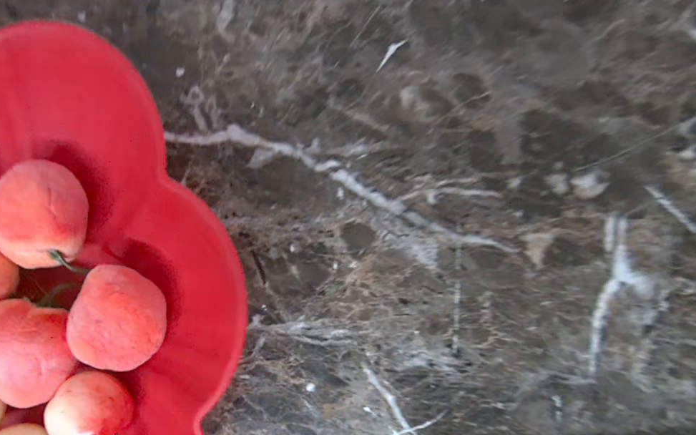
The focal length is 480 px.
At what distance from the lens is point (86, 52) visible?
188 millimetres

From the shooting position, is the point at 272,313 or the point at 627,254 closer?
the point at 272,313

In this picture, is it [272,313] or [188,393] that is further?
[272,313]

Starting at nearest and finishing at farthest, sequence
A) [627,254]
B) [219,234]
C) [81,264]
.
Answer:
[219,234], [81,264], [627,254]

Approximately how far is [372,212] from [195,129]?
3.68 inches

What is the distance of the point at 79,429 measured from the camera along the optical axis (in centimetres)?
17.7

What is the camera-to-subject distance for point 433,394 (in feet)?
0.75

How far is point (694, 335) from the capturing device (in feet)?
0.80

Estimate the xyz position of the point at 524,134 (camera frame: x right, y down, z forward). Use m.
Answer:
(0.082, -0.034, 0.251)

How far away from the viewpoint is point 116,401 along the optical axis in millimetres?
187

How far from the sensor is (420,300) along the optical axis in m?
0.23

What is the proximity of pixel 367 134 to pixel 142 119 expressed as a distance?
4.15 inches

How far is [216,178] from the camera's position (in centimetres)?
23.2

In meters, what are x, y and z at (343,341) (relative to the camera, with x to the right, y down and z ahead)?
(-0.003, 0.056, 0.227)

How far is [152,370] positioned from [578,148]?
0.729ft

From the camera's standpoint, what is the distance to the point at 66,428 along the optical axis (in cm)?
17.6

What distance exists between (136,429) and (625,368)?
0.755ft

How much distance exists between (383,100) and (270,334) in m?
0.12

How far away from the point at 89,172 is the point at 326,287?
0.392 feet

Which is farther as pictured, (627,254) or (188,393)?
(627,254)

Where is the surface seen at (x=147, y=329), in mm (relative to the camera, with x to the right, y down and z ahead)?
(-82, 43, 185)

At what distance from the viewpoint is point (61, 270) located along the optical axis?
21.3cm

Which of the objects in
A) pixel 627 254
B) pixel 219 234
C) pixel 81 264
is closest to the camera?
pixel 219 234
